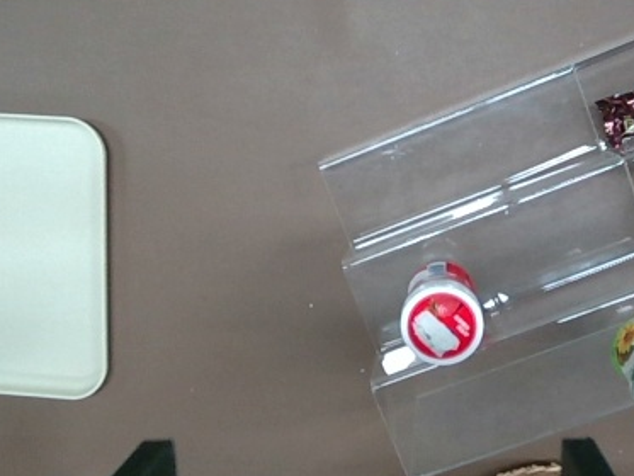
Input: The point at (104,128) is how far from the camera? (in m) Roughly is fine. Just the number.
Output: 0.62
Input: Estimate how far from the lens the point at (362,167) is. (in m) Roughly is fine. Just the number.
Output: 0.57
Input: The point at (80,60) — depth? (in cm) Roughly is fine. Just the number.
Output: 61
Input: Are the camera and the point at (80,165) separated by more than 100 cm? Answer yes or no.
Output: No.
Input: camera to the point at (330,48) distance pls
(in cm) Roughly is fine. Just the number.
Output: 56
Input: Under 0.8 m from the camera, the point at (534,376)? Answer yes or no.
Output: Yes.
